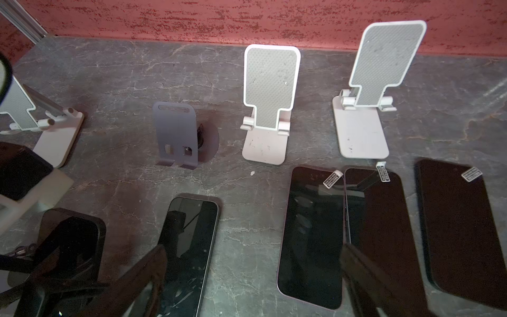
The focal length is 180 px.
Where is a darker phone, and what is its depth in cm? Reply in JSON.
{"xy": [309, 280], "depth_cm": 19.9}
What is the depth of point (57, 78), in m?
0.41
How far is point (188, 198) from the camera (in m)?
0.25
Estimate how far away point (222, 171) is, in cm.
27.5
